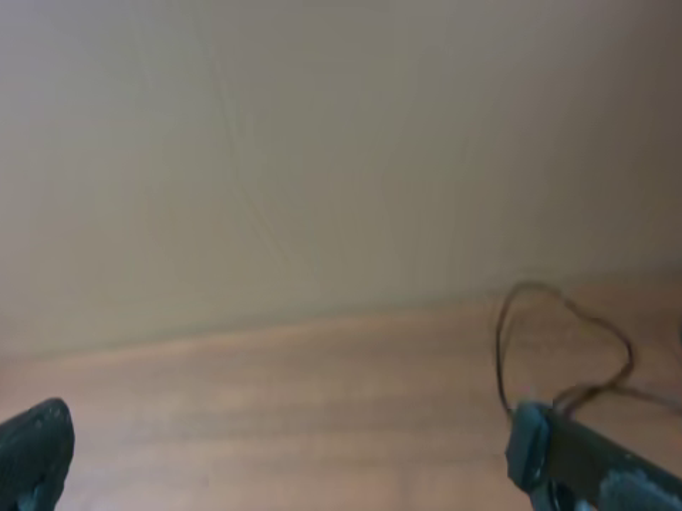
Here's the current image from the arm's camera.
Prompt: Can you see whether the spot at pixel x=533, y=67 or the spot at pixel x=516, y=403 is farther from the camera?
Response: The more distant is the spot at pixel x=533, y=67.

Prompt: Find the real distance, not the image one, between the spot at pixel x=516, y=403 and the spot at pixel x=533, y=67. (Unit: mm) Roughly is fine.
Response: I get 376 mm.

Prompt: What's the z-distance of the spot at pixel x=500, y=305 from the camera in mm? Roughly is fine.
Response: It's about 643 mm away.

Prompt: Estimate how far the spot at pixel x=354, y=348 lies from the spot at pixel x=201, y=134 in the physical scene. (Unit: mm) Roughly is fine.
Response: Close to 357 mm.

